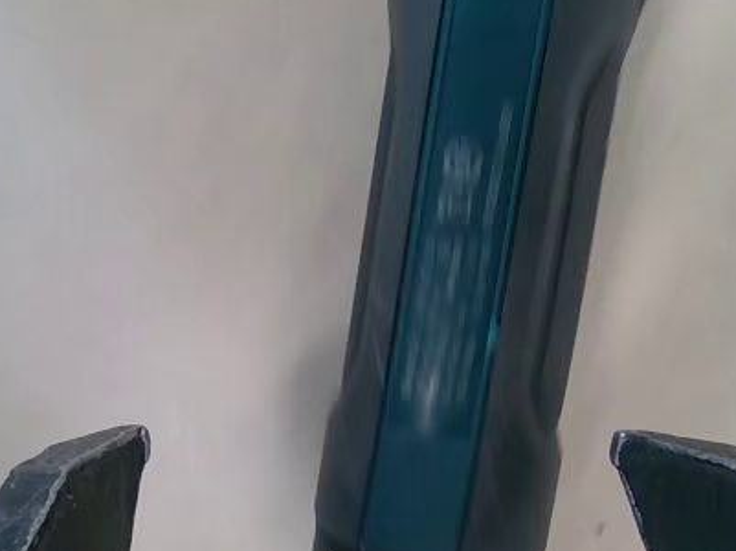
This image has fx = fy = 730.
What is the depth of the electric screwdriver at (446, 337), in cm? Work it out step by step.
True size ≈ 3.2 cm
Edges: (352, 324), (570, 356)
Size in the image = sqrt((570 - 352)^2 + (356 - 324)^2) = 220 px
Depth = focal length * true size / size in the image = 730 * 3.2 / 220 = 10.6 cm
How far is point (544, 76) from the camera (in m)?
0.100
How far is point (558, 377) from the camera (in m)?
0.106
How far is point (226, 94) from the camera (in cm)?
13.6
